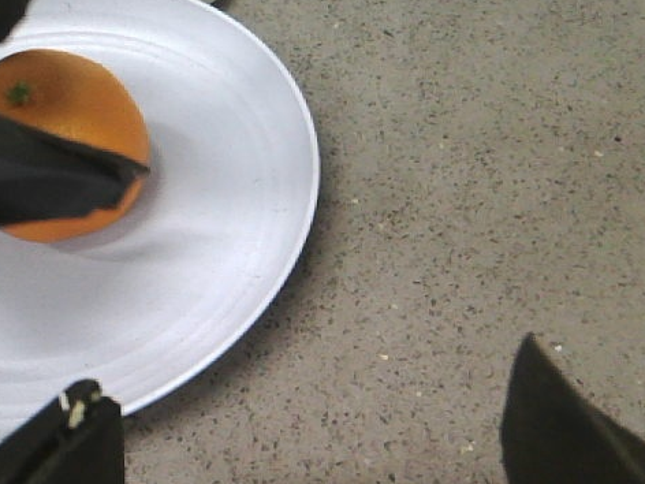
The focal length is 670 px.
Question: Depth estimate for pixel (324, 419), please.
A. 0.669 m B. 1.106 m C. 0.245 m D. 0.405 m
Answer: C.

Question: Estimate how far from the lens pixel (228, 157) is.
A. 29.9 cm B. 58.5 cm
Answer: A.

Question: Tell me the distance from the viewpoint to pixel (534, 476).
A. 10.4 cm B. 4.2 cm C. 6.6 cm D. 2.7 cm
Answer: A.

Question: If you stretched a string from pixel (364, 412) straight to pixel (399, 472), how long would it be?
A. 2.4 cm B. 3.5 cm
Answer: A.

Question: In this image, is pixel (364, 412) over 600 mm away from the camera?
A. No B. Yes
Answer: A.

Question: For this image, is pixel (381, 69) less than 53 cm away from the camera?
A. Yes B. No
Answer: A.

